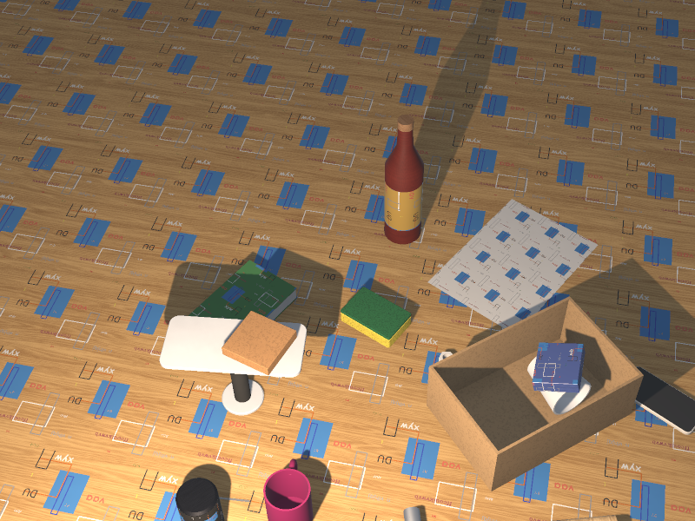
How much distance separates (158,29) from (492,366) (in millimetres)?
1309

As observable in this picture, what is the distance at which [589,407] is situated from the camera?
1682 millimetres

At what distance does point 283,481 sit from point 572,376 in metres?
0.52

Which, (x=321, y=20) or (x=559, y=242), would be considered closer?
(x=559, y=242)

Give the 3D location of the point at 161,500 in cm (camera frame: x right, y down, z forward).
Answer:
(-31.3, 40.4, 170.7)

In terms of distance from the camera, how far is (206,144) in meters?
2.29

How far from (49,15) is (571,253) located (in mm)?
1490

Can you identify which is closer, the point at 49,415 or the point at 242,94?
the point at 49,415

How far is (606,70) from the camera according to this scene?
2436 millimetres

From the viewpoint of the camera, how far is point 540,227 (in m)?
2.10

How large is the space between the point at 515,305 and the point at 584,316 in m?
0.19

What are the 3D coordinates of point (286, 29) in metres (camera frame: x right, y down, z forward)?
(-0.155, -0.586, 2.573)

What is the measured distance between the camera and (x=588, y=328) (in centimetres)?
180.1

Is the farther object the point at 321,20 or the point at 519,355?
the point at 321,20

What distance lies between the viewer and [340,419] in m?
1.80

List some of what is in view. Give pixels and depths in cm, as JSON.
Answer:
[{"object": "phone", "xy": [666, 403], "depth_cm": 180.4}]

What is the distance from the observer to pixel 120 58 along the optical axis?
8.227 ft

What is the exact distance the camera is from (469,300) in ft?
6.49
